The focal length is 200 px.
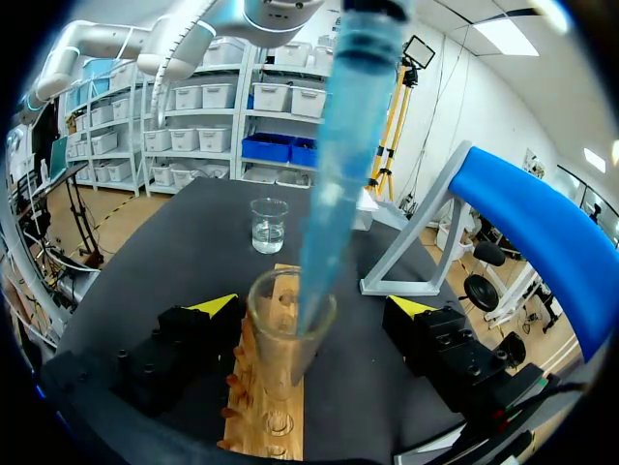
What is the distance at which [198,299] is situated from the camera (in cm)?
24.6

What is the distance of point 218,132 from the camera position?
5.017ft

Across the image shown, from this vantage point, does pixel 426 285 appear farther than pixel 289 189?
No

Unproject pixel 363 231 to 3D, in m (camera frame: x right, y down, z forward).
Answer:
(0.120, 0.011, 0.487)

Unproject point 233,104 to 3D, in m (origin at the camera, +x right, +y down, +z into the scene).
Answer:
(-0.757, -1.153, 1.567)

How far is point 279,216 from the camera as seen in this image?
323 millimetres

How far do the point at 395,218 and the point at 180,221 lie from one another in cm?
53.1

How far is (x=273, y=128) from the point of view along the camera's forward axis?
2.025 metres

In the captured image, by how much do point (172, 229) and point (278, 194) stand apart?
1.032ft

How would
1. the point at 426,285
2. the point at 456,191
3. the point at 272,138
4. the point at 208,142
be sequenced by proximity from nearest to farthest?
the point at 456,191 < the point at 426,285 < the point at 208,142 < the point at 272,138

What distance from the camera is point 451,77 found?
1.579m

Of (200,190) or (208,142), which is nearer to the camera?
(200,190)

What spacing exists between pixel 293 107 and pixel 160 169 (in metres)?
1.568

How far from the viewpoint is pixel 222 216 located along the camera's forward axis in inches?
17.18

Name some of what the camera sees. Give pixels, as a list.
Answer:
- test tube [282, 339]

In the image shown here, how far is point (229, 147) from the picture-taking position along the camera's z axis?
5.836 feet

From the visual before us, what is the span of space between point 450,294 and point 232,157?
5.971ft

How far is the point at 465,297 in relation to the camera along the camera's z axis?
102.5 cm
